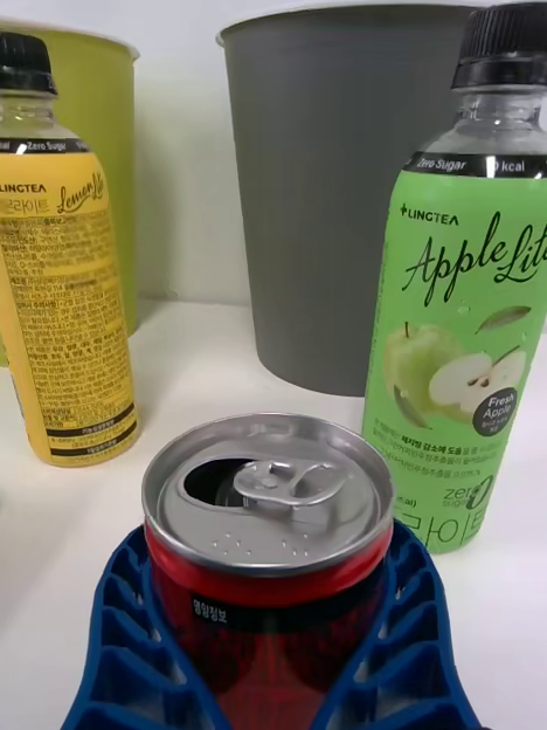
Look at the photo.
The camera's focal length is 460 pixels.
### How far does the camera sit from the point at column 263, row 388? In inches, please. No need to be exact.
Around 14 inches.

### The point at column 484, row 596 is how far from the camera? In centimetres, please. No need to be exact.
Around 19 centimetres.

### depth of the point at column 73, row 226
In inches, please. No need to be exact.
Around 8 inches.

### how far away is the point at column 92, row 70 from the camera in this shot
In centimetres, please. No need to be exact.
Around 30 centimetres.

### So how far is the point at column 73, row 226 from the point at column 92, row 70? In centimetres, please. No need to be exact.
Around 17 centimetres.

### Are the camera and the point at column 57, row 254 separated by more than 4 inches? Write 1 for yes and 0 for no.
1

